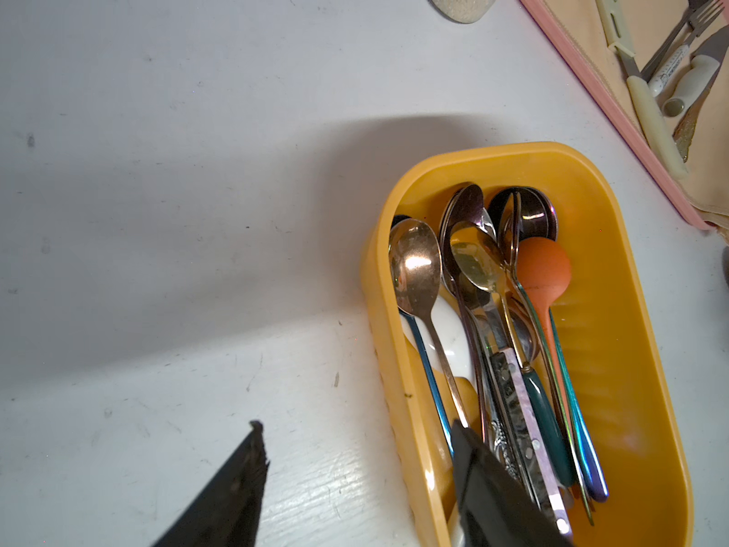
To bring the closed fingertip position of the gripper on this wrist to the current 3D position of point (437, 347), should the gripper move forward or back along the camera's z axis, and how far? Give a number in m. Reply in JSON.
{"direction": "forward", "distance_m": 0.090}

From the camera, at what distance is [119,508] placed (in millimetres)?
149

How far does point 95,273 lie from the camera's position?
15.4cm

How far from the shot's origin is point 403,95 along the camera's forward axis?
223 millimetres

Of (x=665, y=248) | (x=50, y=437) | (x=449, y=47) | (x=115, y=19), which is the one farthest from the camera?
(x=665, y=248)

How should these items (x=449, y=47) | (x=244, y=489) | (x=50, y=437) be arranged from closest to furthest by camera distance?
(x=244, y=489) < (x=50, y=437) < (x=449, y=47)

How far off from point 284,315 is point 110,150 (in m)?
0.125

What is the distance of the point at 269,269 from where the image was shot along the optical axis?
18.2cm

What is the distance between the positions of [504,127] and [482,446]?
0.242 m

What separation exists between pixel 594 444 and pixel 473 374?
4.38 inches

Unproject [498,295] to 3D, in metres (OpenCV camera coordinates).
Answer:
(0.086, 0.013, 0.198)

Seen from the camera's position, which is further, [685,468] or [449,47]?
[449,47]

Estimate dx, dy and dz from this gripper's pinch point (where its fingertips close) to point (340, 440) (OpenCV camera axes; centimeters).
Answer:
(-1.3, 4.5, 9.0)

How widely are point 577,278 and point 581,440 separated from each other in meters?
0.103

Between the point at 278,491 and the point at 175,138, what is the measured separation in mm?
196

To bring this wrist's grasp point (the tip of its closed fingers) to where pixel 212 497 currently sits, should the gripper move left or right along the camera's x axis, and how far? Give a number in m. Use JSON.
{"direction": "left", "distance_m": 0.032}

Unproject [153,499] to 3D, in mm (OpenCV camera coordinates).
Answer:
(-106, 106, 154)

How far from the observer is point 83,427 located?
147 mm

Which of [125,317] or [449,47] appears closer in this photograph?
[125,317]

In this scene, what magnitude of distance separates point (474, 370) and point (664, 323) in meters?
0.229

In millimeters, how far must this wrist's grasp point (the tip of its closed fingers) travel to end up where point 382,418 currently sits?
107

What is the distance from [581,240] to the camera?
20.6cm

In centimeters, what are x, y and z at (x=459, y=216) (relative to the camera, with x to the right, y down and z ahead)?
(6.0, -3.4, 19.5)

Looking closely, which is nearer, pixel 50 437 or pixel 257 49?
pixel 50 437

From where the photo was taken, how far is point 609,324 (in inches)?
7.96

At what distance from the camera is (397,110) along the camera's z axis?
0.220 metres

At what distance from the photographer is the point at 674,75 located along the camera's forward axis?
0.321 metres
